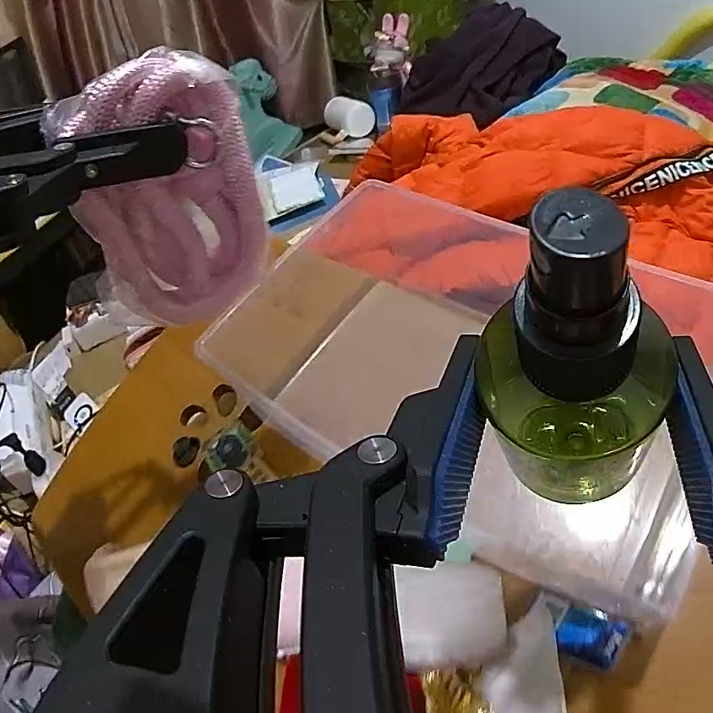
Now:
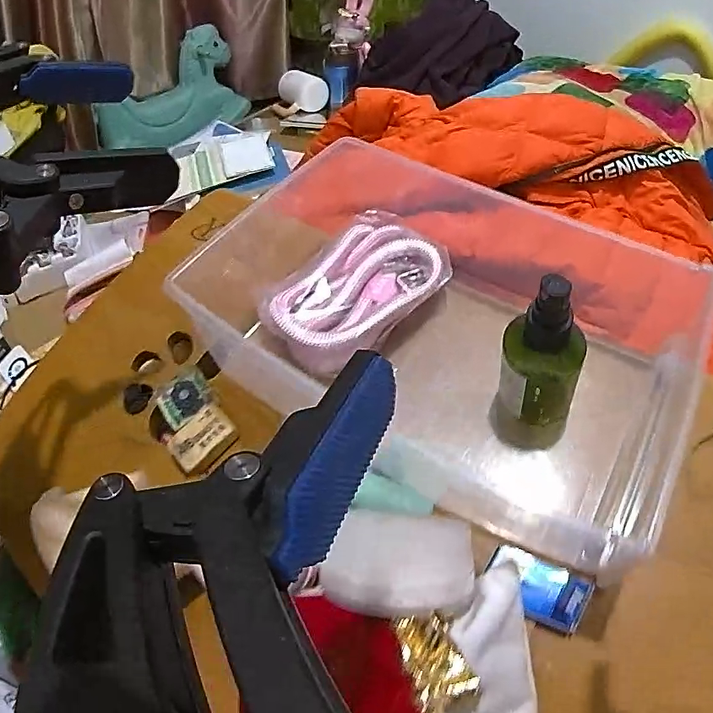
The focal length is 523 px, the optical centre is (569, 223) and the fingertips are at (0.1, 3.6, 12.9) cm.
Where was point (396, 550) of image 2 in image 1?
[429, 601]
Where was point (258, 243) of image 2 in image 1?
[295, 289]
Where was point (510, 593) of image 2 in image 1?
[543, 641]
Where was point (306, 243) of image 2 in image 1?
[342, 286]
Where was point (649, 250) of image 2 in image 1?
[683, 279]
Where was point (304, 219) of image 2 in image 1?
[338, 261]
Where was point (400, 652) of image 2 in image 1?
[424, 705]
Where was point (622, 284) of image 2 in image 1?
[664, 304]
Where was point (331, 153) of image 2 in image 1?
[356, 193]
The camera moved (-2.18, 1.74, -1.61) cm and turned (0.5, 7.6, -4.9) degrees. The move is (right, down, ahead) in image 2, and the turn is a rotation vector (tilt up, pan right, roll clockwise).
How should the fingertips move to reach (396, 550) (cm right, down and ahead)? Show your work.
In image 1: (429, 601)
Lens distortion: too large to triangulate
Depth ≈ 15.4 cm
Right of the camera ≈ -6.3 cm
Down from the camera ≈ 11.8 cm
From the fingertips = (right, down, depth) - fingertips = (-6.3, 11.8, 15.4) - (0.1, 3.6, 12.9) = (-6.4, 8.2, 2.5) cm
Between the fingers? no
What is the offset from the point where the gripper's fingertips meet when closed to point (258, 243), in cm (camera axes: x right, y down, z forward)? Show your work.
In image 1: (295, 289)
Lens distortion: too large to triangulate
Depth ≈ 26.6 cm
Right of the camera ≈ -18.2 cm
Down from the camera ≈ 1.2 cm
From the fingertips = (right, down, depth) - fingertips = (-18.2, 1.2, 26.6) - (0.1, 3.6, 12.9) = (-18.3, -2.4, 13.7) cm
Between the fingers? no
